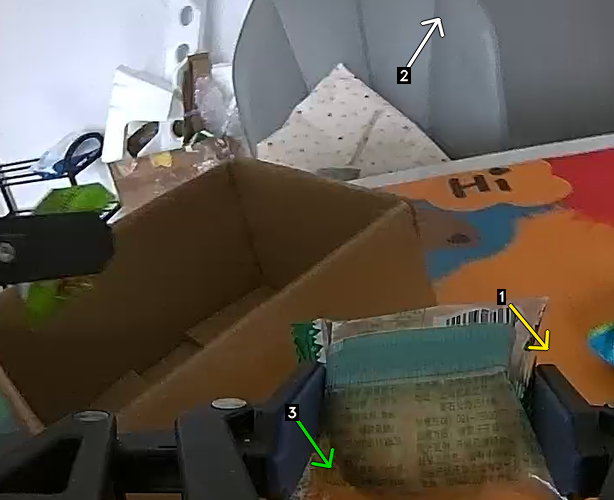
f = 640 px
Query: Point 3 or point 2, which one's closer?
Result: Point 3, by the look of it.
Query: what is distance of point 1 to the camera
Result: 13.4 in or so.
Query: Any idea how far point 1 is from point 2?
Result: They're about 33.9 in apart.
